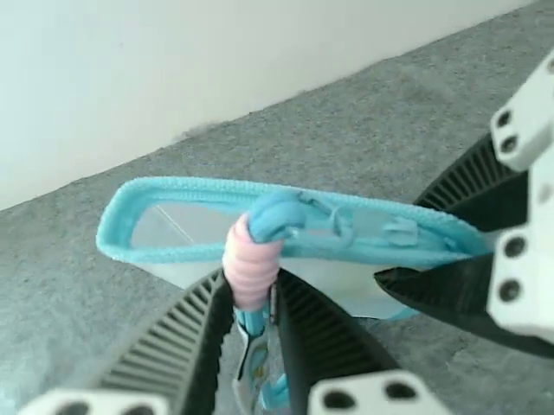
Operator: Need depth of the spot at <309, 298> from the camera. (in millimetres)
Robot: 109 millimetres.
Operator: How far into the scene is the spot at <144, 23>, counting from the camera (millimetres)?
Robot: 411 millimetres.
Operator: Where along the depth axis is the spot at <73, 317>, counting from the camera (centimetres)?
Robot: 34.5 centimetres.
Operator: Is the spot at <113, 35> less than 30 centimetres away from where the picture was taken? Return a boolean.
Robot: False
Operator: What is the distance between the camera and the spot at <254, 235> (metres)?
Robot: 0.103 metres.
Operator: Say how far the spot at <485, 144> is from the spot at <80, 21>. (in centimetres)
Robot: 40.5 centimetres.
